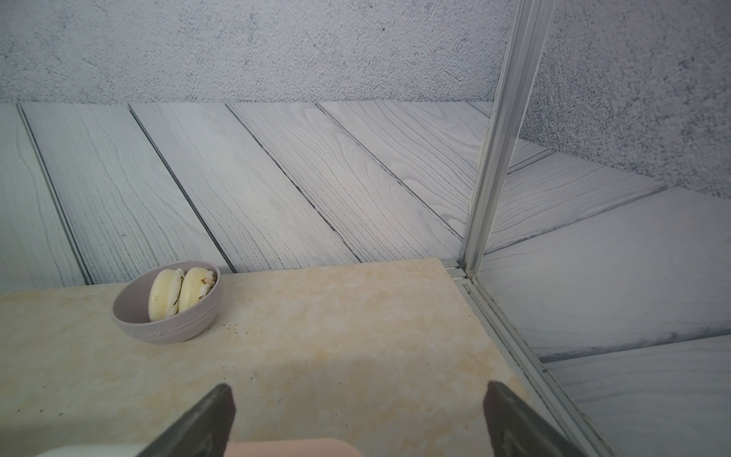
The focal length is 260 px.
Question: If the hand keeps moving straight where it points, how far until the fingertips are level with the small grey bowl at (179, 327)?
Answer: 15 centimetres.

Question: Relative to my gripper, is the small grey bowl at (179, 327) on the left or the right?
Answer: Left.

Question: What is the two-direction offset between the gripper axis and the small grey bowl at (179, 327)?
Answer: 20 centimetres left, then 12 centimetres down.

